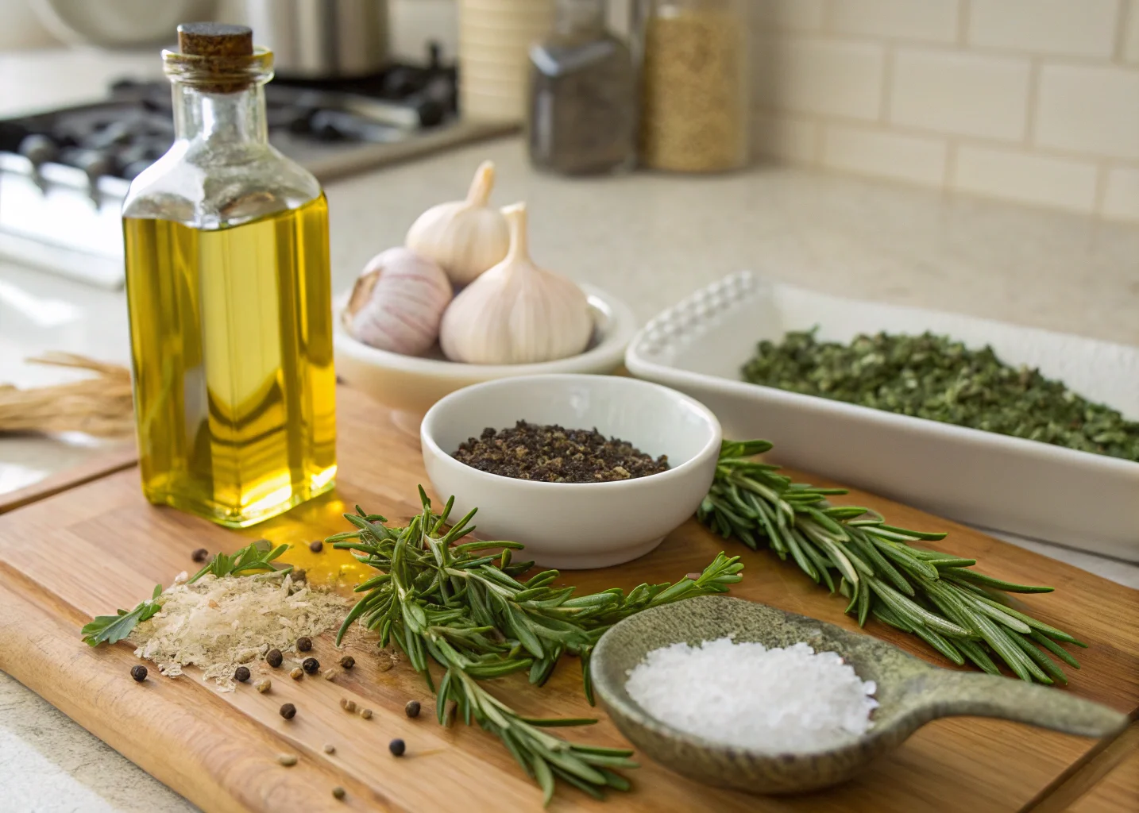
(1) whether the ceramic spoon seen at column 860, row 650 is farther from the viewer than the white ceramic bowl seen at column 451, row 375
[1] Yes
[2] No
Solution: 2
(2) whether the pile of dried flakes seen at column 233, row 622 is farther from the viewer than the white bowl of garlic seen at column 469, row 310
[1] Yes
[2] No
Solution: 2
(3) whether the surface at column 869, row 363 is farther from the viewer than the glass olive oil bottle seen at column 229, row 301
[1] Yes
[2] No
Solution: 1
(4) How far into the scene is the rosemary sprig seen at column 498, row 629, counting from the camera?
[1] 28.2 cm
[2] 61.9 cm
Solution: 2
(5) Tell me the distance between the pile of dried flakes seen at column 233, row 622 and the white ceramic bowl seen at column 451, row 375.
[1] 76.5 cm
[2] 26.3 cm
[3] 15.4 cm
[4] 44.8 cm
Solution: 3
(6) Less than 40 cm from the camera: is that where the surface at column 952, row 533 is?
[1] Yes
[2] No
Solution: 2
